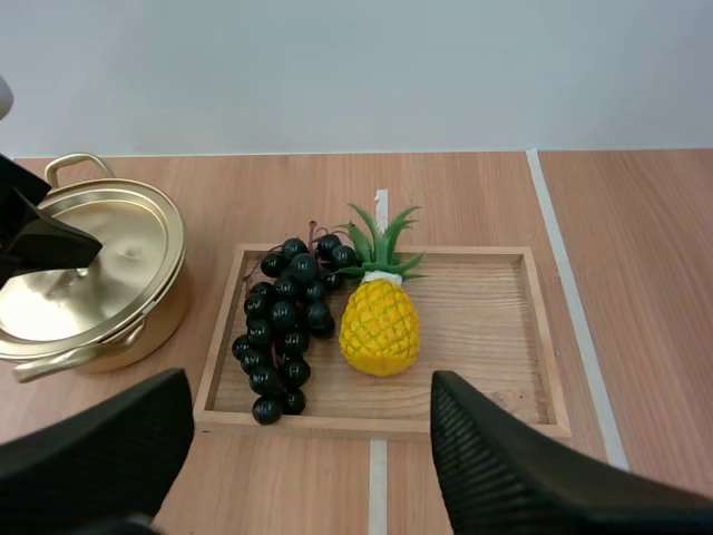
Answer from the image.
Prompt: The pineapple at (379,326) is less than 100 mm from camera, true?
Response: nope

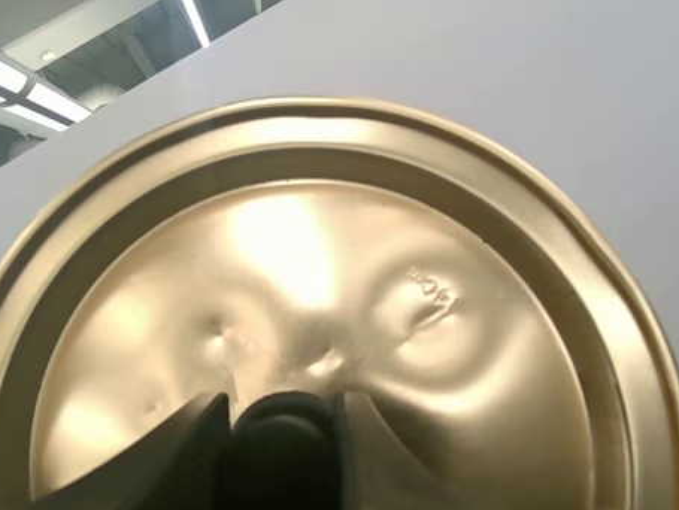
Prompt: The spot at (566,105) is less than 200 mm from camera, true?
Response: nope

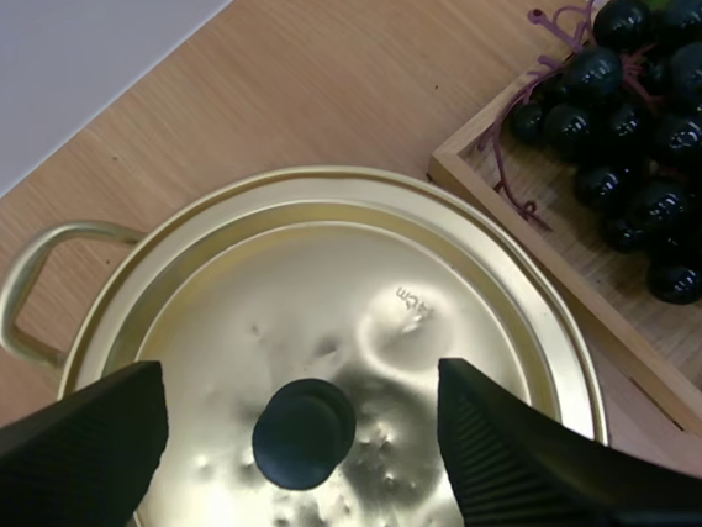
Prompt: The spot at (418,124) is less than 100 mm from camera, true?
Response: nope

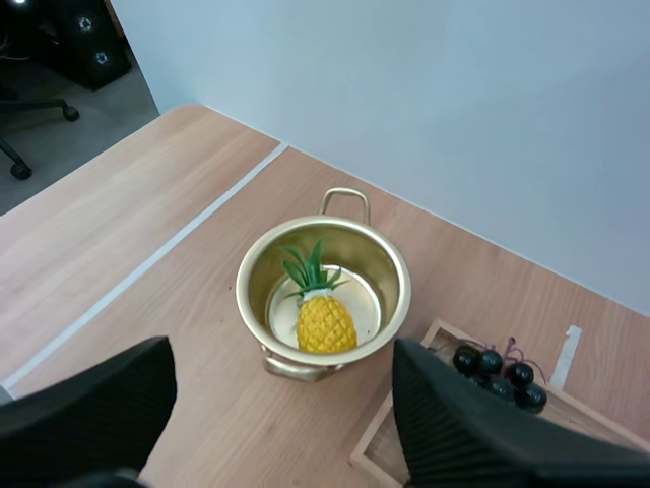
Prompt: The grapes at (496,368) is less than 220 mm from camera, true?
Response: nope

